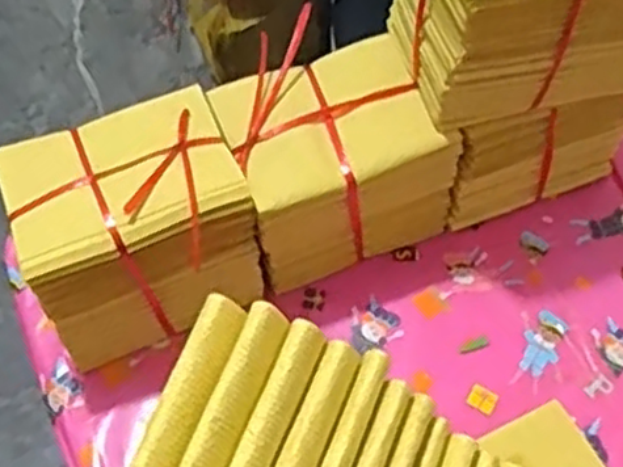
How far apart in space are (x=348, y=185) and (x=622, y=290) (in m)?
0.26

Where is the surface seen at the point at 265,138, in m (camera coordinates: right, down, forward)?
(-0.034, -0.070, 0.646)

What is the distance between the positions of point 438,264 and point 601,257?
14.0cm

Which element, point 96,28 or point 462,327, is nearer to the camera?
point 462,327

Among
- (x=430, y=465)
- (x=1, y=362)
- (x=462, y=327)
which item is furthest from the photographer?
(x=1, y=362)

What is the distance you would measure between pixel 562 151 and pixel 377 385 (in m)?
0.48

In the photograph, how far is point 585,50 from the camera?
0.61 m

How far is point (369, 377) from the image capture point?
0.951ft

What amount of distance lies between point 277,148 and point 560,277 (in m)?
0.27

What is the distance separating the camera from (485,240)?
29.69 inches

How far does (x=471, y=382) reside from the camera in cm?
68.7

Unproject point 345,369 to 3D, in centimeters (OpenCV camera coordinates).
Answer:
(1.1, 4.5, 28.9)

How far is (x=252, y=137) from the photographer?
0.65 meters

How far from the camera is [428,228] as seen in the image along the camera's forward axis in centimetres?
74.2

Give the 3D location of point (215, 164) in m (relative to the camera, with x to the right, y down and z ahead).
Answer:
(-0.068, -0.049, 0.623)

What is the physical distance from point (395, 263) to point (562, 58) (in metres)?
0.23

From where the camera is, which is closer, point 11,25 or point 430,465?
point 430,465

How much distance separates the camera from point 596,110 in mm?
679

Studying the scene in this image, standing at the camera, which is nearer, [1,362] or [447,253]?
[447,253]

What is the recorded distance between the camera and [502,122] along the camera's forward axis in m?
0.65

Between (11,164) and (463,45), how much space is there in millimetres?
331

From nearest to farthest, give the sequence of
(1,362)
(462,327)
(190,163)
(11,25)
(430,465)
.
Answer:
(430,465), (190,163), (462,327), (1,362), (11,25)

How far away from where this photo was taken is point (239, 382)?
0.28 metres
